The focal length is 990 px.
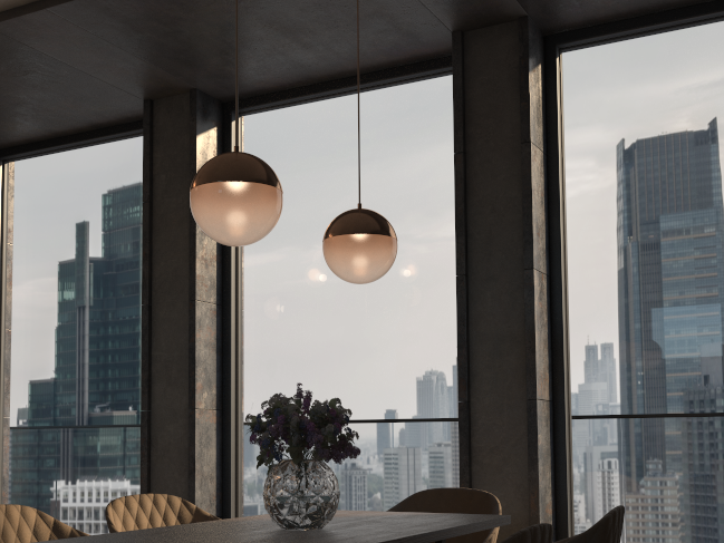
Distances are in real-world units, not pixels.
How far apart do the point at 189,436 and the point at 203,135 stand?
1702 mm

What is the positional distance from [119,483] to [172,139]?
207 cm

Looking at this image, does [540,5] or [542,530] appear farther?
[540,5]

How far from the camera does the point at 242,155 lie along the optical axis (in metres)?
2.49

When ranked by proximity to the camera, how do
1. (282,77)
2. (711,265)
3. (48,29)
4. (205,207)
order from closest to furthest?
(205,207) < (711,265) < (48,29) < (282,77)

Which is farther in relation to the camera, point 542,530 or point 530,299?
point 530,299

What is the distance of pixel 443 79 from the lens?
5274mm

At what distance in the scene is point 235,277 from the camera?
5.68 meters

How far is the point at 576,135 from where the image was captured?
16.1ft

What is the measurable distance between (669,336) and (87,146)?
3.80m

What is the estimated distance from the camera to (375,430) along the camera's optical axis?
5.14 meters

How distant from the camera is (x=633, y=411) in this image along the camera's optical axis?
4.56 meters

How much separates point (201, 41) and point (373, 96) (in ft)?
3.23

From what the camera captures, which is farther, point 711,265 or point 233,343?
point 233,343

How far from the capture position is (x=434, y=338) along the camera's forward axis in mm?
5069

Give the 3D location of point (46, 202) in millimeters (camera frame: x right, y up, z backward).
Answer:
(-2068, 450, -6455)

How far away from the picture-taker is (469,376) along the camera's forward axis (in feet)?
15.3

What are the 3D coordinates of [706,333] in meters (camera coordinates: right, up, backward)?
(1.55, -0.28, -4.48)

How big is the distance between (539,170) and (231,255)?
6.13 feet

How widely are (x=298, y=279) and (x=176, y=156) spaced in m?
1.00

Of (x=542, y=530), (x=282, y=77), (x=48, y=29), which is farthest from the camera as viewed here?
(x=282, y=77)

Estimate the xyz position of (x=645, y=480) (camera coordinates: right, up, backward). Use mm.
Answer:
(1298, -956, -4490)

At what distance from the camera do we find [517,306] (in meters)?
4.62
